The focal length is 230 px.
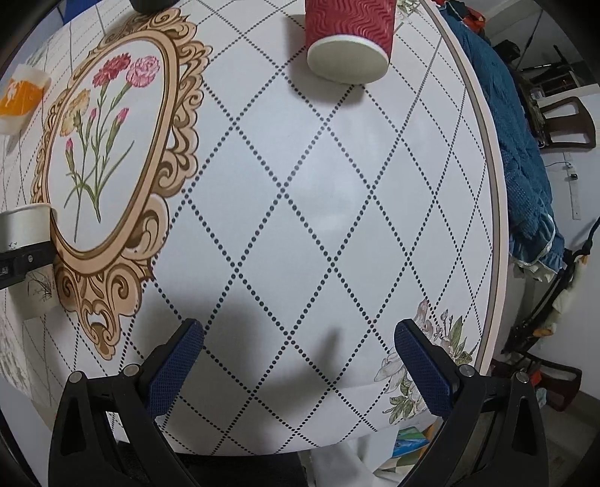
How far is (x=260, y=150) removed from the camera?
14.8 centimetres

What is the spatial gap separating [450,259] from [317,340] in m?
0.143

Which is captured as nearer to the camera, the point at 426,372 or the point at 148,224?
the point at 426,372

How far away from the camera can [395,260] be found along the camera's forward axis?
172mm

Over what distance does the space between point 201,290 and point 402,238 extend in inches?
6.15

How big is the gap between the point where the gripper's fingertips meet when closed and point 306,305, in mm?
33

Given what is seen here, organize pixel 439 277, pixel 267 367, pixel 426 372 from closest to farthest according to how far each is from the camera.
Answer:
pixel 426 372, pixel 267 367, pixel 439 277

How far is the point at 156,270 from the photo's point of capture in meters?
0.142

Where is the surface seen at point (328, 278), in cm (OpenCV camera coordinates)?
(2.2, 1.7, 16.3)

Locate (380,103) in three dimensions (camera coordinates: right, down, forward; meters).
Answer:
(0.071, -0.130, 0.159)

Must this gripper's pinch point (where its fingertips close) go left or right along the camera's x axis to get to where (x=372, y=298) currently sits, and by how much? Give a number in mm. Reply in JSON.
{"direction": "right", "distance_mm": 57}

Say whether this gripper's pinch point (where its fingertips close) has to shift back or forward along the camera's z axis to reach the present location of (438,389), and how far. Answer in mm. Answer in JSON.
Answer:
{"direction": "back", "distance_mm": 68}

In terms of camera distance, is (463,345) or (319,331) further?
(463,345)

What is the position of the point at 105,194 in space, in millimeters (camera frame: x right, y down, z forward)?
(-149, -47, 129)

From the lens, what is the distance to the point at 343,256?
0.538 ft

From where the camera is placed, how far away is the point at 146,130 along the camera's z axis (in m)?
0.131

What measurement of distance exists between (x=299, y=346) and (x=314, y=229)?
87 millimetres

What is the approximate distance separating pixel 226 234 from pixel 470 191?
23.3 centimetres

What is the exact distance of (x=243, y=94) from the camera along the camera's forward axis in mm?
141

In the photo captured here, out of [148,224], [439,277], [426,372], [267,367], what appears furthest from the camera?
[439,277]

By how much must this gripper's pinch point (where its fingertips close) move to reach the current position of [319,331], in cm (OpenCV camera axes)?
(1.5, 2.1, 3.7)

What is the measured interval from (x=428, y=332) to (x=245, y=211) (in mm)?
192

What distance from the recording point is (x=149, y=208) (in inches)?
5.43

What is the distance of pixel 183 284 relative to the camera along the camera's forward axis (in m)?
0.147

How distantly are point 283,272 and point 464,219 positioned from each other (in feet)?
0.594

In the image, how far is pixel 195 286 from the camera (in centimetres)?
14.8
